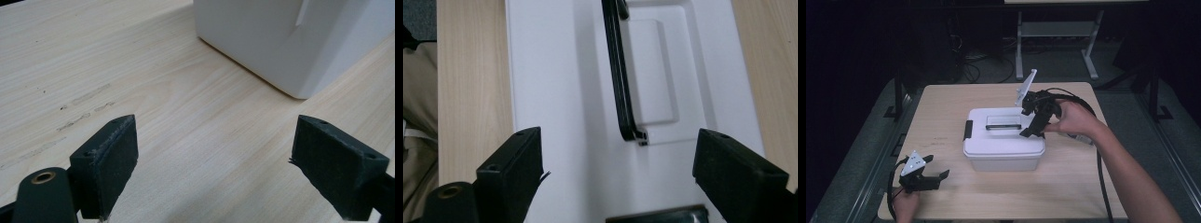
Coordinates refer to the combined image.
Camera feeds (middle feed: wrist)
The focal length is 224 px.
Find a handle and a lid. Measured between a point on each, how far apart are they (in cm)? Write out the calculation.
Handle: at (620, 76), depth ≈ 15.5 cm
Lid: at (574, 104), depth ≈ 16.0 cm
Gap in the image plane ≈ 3.7 cm
Depth gap = 16.0 − 15.5 = 0.5 cm
Straight-line distance = √(gap in the image plane² + depth gap²) = √(3.7² + 0.5²) = 3.7 cm
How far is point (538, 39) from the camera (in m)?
0.168
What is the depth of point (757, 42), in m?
0.332
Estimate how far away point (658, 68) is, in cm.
16.8
